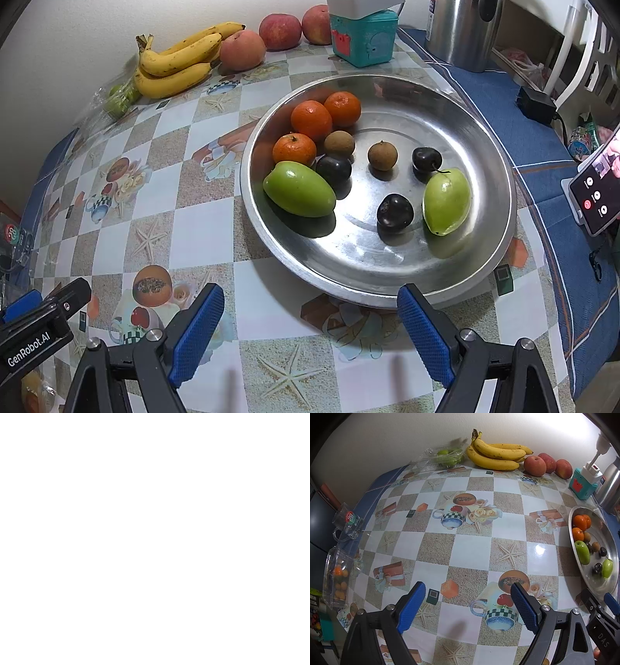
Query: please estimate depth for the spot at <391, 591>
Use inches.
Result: 7.6 in.
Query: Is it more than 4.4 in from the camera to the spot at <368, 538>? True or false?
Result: True.
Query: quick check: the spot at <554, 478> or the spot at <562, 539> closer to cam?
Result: The spot at <562, 539>.
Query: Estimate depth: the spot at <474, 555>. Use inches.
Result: 8.0 in.
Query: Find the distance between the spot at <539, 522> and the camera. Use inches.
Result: 8.3 in.
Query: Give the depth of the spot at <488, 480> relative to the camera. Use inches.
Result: 10.7 in.
